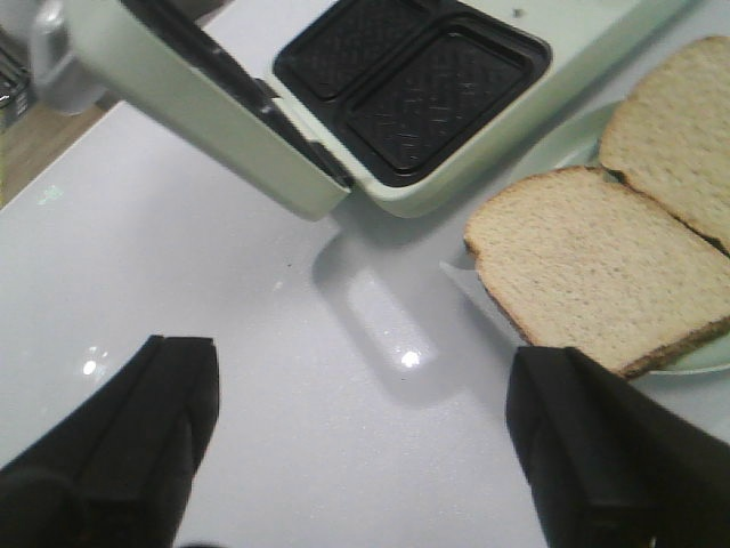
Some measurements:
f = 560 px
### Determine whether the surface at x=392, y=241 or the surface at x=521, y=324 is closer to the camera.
surface at x=521, y=324

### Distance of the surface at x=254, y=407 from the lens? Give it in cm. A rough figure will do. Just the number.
39

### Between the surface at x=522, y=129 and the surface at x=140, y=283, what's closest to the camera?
surface at x=522, y=129

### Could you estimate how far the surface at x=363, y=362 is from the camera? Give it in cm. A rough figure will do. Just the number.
37

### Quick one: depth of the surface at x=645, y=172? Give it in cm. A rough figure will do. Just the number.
33

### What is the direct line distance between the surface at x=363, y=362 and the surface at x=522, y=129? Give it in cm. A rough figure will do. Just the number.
18

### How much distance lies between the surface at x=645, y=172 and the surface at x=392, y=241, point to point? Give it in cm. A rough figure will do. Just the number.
17

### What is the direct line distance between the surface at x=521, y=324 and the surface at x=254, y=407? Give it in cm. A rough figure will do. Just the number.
20

